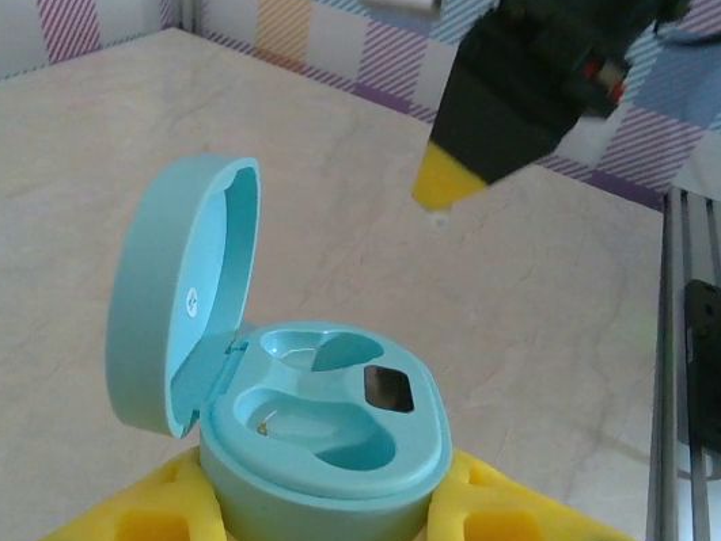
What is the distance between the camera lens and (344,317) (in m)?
0.400

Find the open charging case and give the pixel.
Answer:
(329, 457)

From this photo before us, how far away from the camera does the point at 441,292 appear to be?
0.446 metres

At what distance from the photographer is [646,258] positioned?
55.1cm

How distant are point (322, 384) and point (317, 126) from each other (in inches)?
22.41

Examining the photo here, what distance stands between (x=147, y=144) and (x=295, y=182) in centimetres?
15.5

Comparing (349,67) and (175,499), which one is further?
(349,67)

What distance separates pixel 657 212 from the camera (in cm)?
63.2

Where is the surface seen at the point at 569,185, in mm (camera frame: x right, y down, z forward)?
(243, -99, 640)

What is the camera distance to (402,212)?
0.526m

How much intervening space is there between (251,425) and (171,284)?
2.6cm

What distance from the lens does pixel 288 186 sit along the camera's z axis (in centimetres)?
52.0

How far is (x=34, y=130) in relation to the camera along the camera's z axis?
505 millimetres

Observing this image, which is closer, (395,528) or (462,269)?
(395,528)

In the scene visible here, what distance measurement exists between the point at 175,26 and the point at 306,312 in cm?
64.4

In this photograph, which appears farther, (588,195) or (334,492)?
(588,195)

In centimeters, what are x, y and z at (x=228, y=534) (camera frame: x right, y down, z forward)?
(-1.9, 3.7, 7.2)

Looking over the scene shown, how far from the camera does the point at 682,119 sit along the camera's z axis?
2.141 ft
